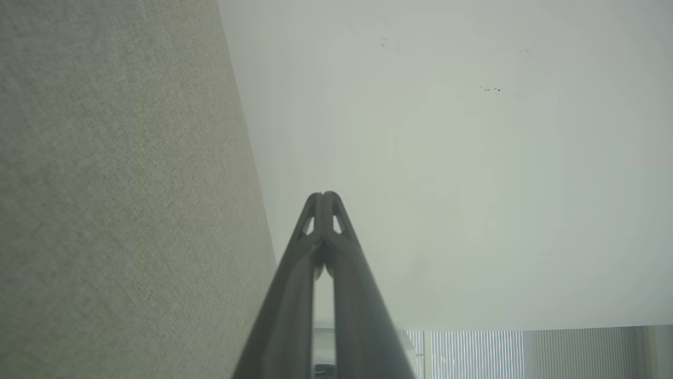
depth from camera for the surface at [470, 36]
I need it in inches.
Approximately 19.2 in.
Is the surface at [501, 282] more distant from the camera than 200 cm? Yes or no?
No.
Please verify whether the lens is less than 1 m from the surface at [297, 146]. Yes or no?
Yes.
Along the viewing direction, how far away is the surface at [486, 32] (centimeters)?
Approximately 48.4 cm.
